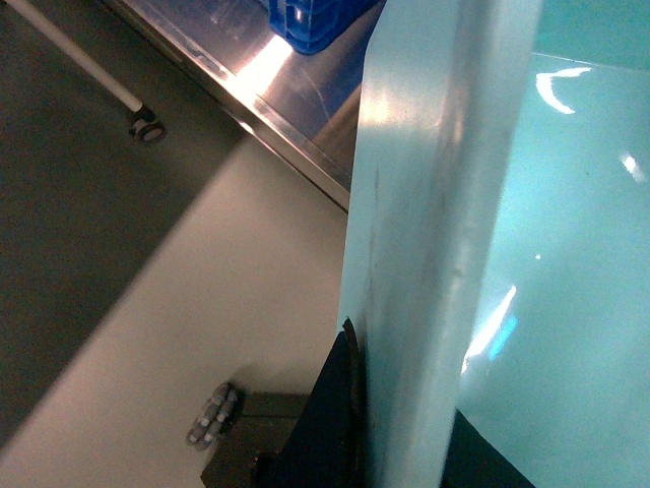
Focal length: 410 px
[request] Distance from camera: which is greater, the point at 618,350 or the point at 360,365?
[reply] the point at 618,350
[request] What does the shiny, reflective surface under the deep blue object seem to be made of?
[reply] Metal
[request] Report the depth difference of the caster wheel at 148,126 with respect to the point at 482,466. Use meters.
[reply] 0.872 metres
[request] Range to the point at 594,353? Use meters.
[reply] 0.160 metres
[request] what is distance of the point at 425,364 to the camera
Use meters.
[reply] 0.054 metres
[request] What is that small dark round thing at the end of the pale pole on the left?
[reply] A wheel
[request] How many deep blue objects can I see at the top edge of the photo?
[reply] One
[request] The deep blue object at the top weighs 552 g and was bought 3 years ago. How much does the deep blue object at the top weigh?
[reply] 552 g
